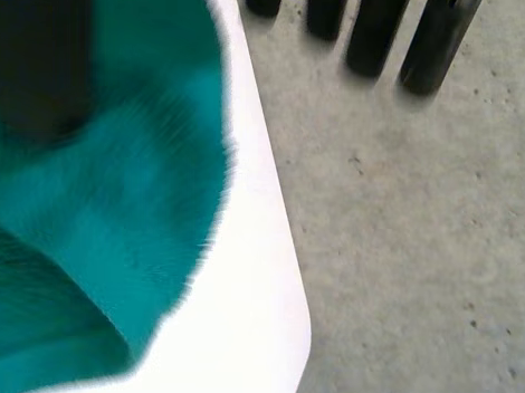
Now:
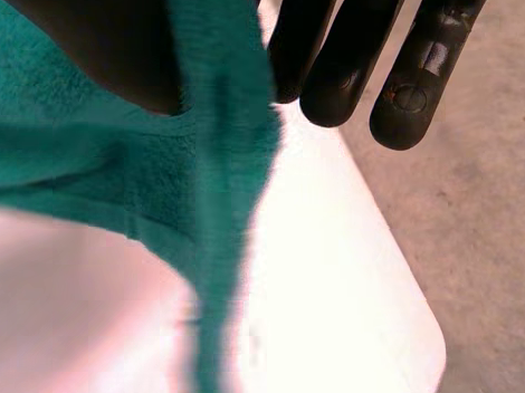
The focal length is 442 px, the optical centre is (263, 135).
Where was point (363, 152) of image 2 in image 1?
[275, 87]
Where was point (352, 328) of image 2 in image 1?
[227, 312]
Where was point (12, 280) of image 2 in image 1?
out of view
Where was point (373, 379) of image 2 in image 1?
[240, 382]
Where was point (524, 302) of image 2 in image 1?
[410, 297]
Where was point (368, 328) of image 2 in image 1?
[244, 312]
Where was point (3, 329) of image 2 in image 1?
out of view
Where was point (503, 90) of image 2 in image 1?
[461, 52]
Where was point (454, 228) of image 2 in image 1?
[357, 202]
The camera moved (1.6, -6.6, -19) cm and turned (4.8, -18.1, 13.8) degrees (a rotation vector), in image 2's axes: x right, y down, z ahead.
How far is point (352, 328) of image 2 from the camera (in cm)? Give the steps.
Same point in image 1: (227, 312)
Lens distortion: small
With the camera's turn undone = (227, 312) rotated by (-4.8, 18.1, -13.8) degrees = (421, 351)
Disparity in x = 421 - 352 = 69 px
Pixels from centre = 421 - 263 = 158 px
Depth = (focal length × move right - pixels from centre × move ahead) / disparity = (442 × 1.6 - 158 × (-19)) / 69 = (707.2 - (-3002)) / 69 = 3709.2 / 69 = 53.8 cm
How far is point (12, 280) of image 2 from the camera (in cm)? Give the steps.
Same point in image 1: out of view, so can't triangulate
Depth by eye ≈ 30.0 cm
